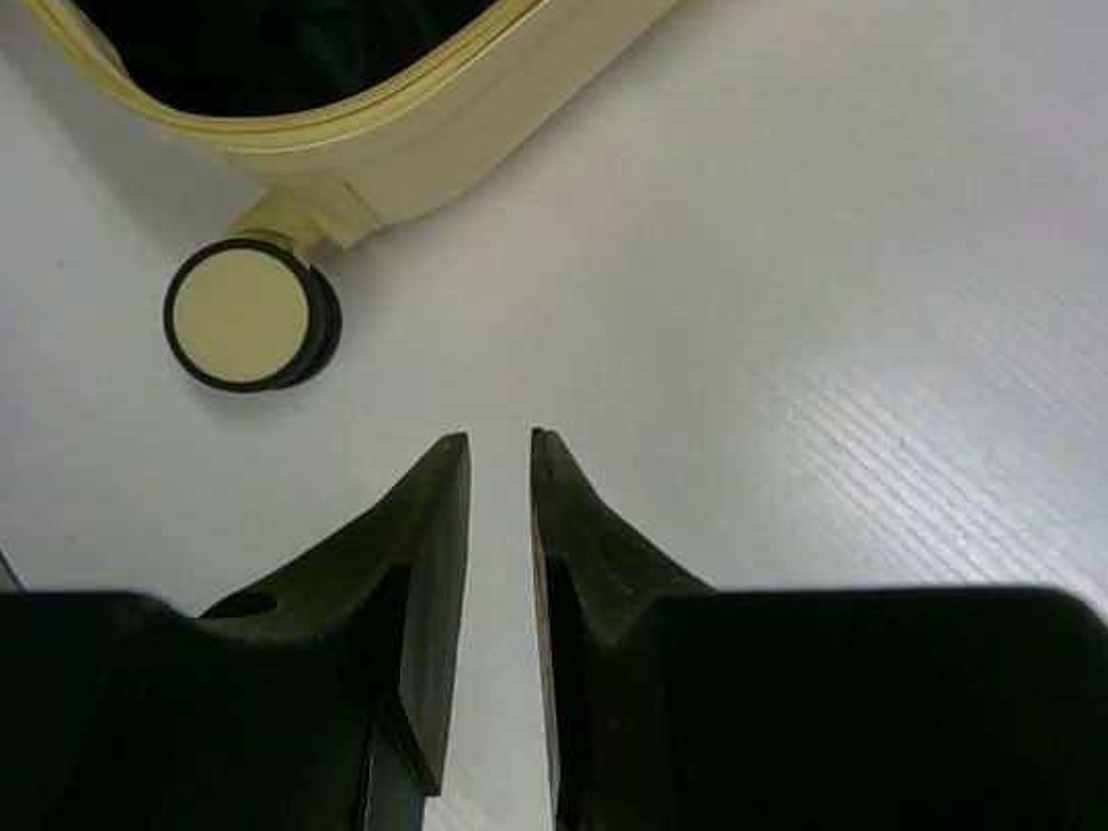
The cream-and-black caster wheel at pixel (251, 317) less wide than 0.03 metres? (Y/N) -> N.
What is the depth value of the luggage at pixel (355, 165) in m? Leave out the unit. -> 0.24
